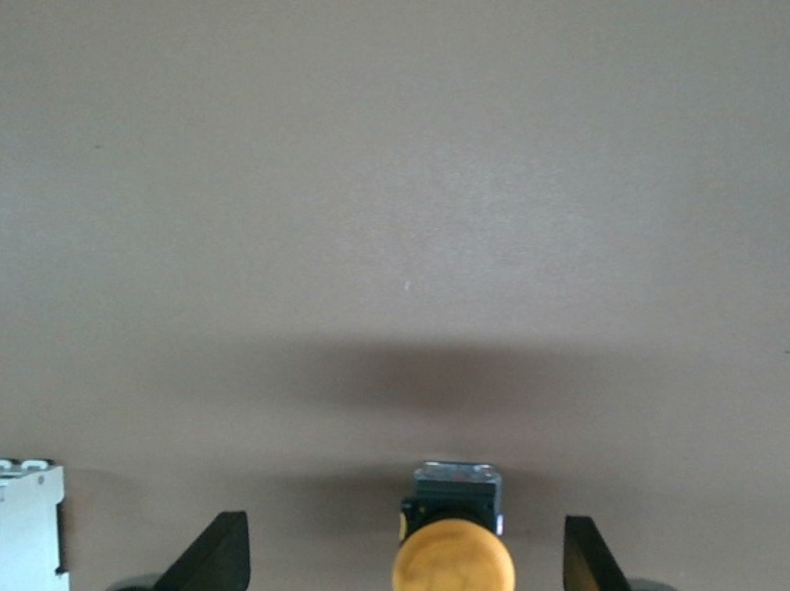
- left/right shift for the yellow button located at (453, 575): right: 13 millimeters
